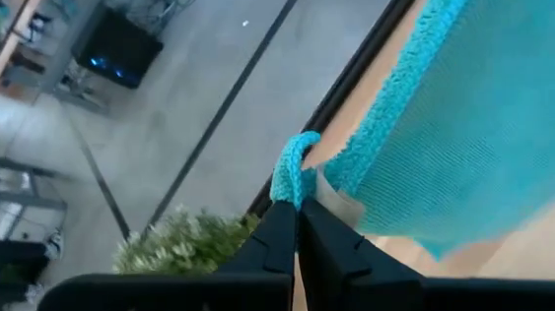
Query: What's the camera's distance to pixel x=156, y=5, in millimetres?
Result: About 2794 millimetres.
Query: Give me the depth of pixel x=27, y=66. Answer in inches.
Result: About 97.9 inches.
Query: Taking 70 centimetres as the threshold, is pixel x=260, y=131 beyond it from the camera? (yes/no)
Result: Yes.
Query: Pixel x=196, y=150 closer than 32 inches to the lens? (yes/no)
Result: No.
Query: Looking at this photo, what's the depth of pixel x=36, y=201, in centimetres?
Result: About 254.8 centimetres.
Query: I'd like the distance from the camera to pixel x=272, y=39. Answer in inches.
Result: About 73.6 inches.
